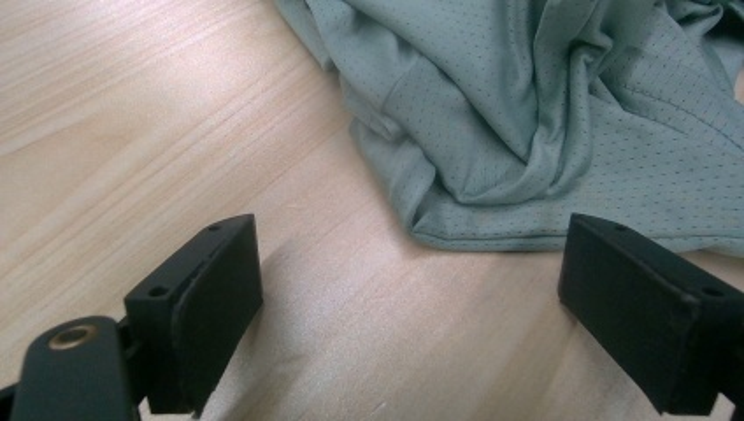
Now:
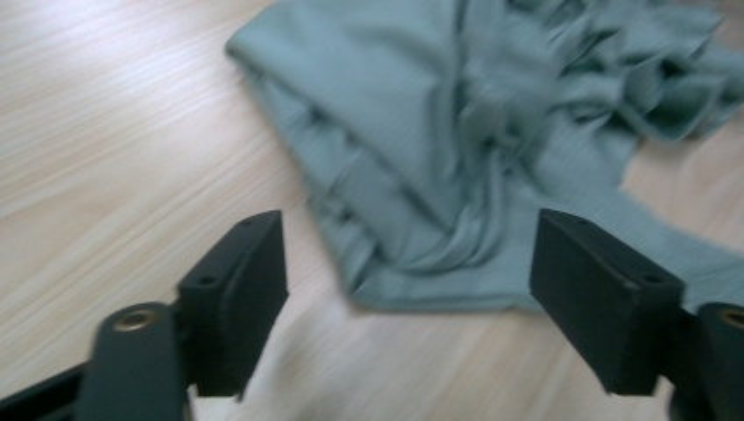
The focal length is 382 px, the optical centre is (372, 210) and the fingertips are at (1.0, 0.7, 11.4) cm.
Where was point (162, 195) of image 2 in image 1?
[185, 124]
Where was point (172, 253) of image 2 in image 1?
[200, 187]
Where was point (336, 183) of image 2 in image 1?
[387, 98]
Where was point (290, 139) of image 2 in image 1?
[329, 51]
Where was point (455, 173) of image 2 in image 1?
[529, 88]
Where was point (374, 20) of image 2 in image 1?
out of view
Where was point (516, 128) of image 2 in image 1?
[611, 25]
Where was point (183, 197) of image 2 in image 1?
[208, 125]
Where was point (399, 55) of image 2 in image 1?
out of view
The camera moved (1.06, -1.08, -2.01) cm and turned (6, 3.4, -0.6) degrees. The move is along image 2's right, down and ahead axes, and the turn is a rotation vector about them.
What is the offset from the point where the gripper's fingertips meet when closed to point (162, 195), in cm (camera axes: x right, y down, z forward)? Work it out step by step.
In image 1: (185, 124)
Lens distortion: small
Corrected for the turn = (185, 124) rotated by (-6, -3.4, 0.6) degrees = (161, 161)
Parallax in y = 161 - 195 = -34 px
Pixels from centre = 161 - 210 = -49 px
Depth = (focal length * move down - pixels from centre * move ahead) / parallax = (382 * (-1.08) - (-49) * (-2.01)) / (-34) = (-412.56 - 98.49) / (-34) = -511.05 / (-34) = 15.0 cm
Right of the camera = (x - centre x) * depth / focal length = (162 - 372) * 15.0 / 382 = -8.2 cm
Down from the camera = (y - centre y) * depth / focal length = (195 - 210) * 15.0 / 382 = -0.6 cm
From the fingertips = (right, down, depth) - fingertips = (-8.2, -0.6, 15.0) - (1.0, 0.7, 11.4) = (-9.2, -1.3, 3.6) cm
If I closed now, would that point be between the fingertips? no
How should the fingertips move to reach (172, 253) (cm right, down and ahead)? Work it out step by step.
In image 1: (200, 187)
Lens distortion: small
Corrected for the turn = (200, 187) rotated by (-6, -3.4, 0.6) degrees = (172, 225)
Parallax in y = 225 - 253 = -28 px
Pixels from centre = 225 - 210 = 15 px
Depth = (focal length * move down - pixels from centre * move ahead) / parallax = (382 * (-1.08) - 15 * (-2.01)) / (-28) = (-412.56 - (-30.15)) / (-28) = -382.41 / (-28) = 13.7 cm
Right of the camera = (x - centre x) * depth / focal length = (172 - 372) * 13.7 / 382 = -7.2 cm
Down from the camera = (y - centre y) * depth / focal length = (253 - 210) * 13.7 / 382 = 1.5 cm
From the fingertips = (right, down, depth) - fingertips = (-7.2, 1.5, 13.7) - (1.0, 0.7, 11.4) = (-8.2, 0.8, 2.3) cm
If I closed now, would that point be between the fingertips? no
